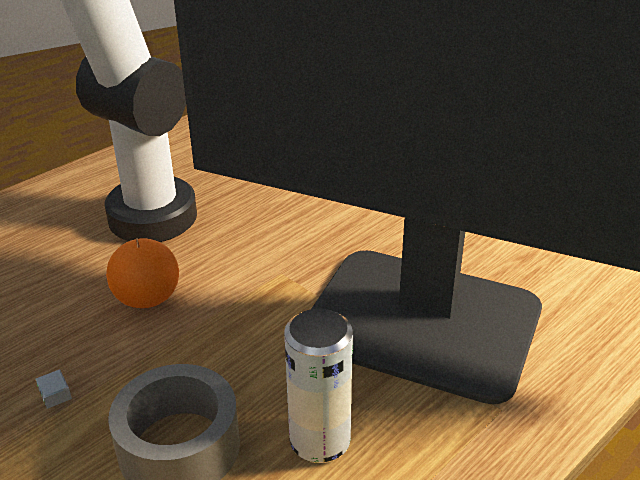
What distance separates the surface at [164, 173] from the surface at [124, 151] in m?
0.054

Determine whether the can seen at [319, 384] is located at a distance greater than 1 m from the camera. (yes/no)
no

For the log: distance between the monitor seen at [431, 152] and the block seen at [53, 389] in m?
0.404

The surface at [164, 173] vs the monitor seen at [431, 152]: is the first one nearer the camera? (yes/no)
no

